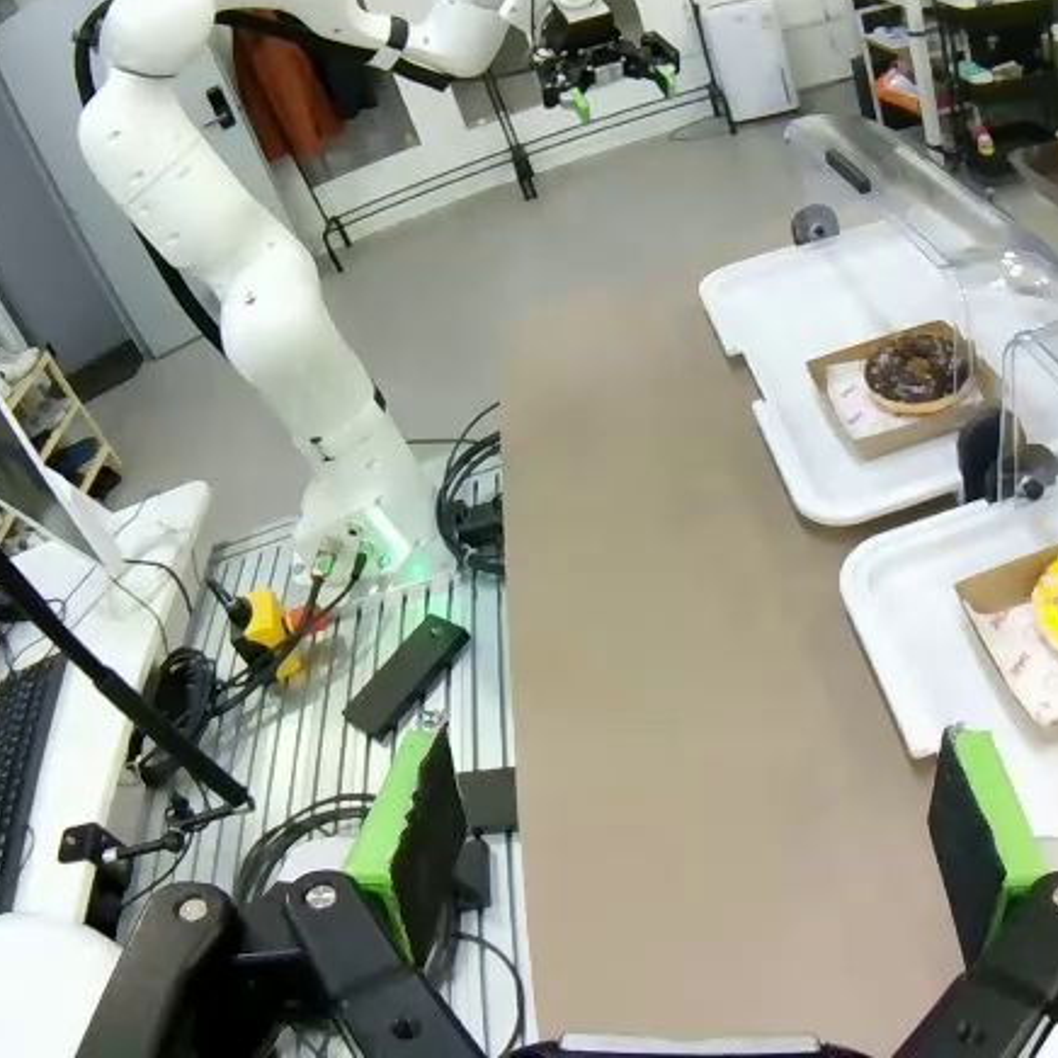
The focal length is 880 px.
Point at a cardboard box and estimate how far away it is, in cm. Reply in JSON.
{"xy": [865, 445], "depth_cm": 70.2}
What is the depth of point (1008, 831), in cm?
10.0
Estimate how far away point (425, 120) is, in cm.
392.2
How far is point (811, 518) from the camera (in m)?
0.666
